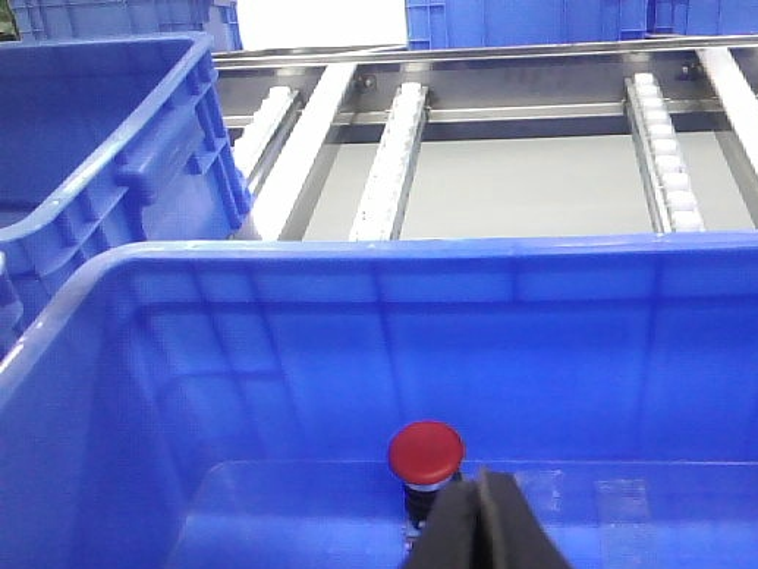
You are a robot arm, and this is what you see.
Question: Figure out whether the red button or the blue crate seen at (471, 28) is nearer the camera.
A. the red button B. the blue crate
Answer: A. the red button

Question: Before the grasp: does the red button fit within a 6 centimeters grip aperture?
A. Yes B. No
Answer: A. Yes

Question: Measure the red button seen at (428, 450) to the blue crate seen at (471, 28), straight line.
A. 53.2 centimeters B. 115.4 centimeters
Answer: B. 115.4 centimeters

